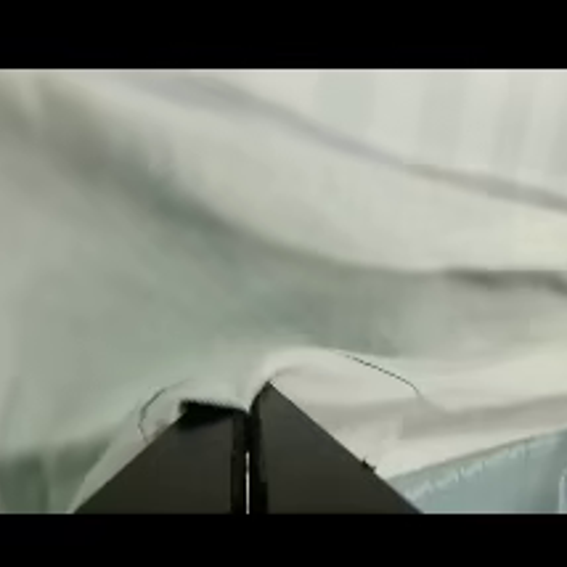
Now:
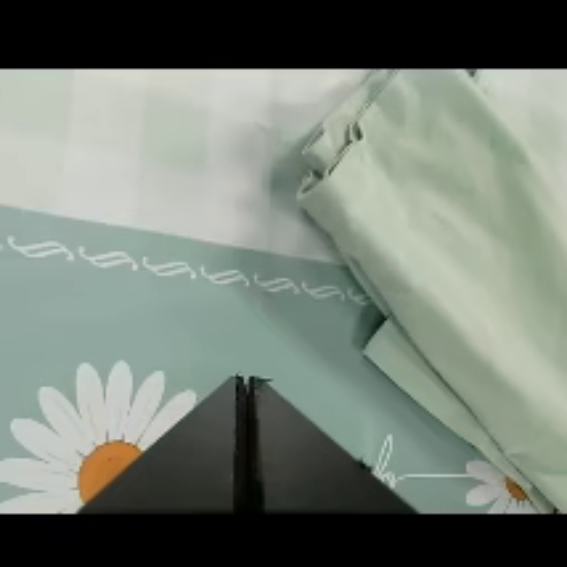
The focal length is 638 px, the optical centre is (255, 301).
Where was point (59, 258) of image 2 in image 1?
out of view
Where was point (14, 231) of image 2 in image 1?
out of view
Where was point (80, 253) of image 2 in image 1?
out of view
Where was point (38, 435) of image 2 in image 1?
out of view
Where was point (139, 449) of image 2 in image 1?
out of view
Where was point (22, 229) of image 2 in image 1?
out of view
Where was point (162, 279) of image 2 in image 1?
out of view
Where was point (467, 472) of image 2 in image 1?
out of view
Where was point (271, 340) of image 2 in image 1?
out of view
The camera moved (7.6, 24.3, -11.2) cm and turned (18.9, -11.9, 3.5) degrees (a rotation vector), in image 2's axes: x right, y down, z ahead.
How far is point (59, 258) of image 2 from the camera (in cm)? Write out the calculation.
Same point in image 1: out of view, so can't triangulate
Depth ≈ 32.7 cm
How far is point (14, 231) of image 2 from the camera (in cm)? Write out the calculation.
Same point in image 1: out of view, so can't triangulate
Depth ≈ 31.7 cm
